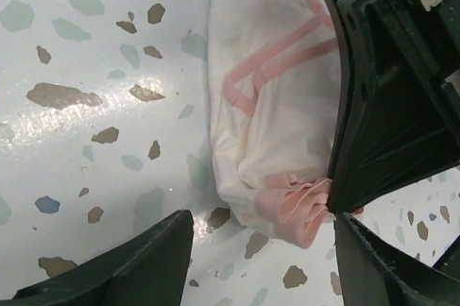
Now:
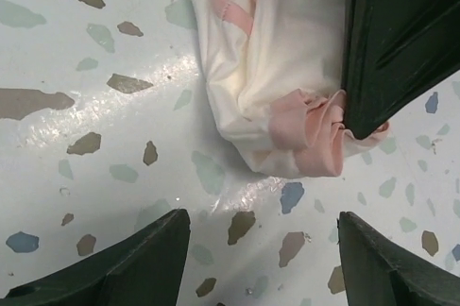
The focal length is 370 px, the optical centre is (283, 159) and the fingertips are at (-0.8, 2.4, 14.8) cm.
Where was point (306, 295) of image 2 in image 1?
[264, 285]
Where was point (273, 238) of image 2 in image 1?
[243, 233]
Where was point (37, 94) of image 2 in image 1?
[76, 92]
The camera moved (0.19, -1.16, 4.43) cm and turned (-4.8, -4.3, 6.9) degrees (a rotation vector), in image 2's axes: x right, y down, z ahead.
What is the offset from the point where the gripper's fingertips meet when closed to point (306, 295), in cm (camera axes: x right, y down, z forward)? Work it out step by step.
In image 1: (264, 285)
Lens distortion: small
With the camera's turn undone = (264, 285) rotated by (4.8, 4.3, -6.9) degrees = (305, 251)
Shift in y = 251 − 295 = -44 px
Pixels from centre = 251 − 159 = 92 px
Depth = (focal length × move down − pixels from centre × move ahead) ÷ shift = (370 × (-1.16) − 92 × 4.43) ÷ (-44) = (-429.2 − 407.56) ÷ (-44) = -836.76 ÷ (-44) = 19.0 cm
Right of the camera = (x − centre x) × depth ÷ focal length = (306 − 283) × 19.0 ÷ 370 = 1.2 cm
Down from the camera = (y − centre y) × depth ÷ focal length = (295 − 159) × 19.0 ÷ 370 = 7.0 cm
Offset = (right, down, depth) − fingertips = (1.2, 7.0, 19.0) − (-0.8, 2.4, 14.8) = (2.0, 4.6, 4.2) cm
Between the fingers? no
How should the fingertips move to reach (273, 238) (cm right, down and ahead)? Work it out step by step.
In image 1: (243, 233)
Lens distortion: small
With the camera's turn undone = (243, 233) rotated by (4.8, 4.3, -6.9) degrees = (278, 204)
Shift in y = 204 − 238 = -34 px
Pixels from centre = 204 − 159 = 45 px
Depth = (focal length × move down − pixels from centre × move ahead) ÷ shift = (370 × (-1.16) − 45 × 4.43) ÷ (-34) = (-429.2 − 199.35) ÷ (-34) = -628.55 ÷ (-34) = 18.5 cm
Right of the camera = (x − centre x) × depth ÷ focal length = (273 − 283) × 18.5 ÷ 370 = -0.5 cm
Down from the camera = (y − centre y) × depth ÷ focal length = (238 − 159) × 18.5 ÷ 370 = 4.0 cm
Offset = (right, down, depth) − fingertips = (-0.5, 4.0, 18.5) − (-0.8, 2.4, 14.8) = (0.3, 1.6, 3.7) cm
Between the fingers? no
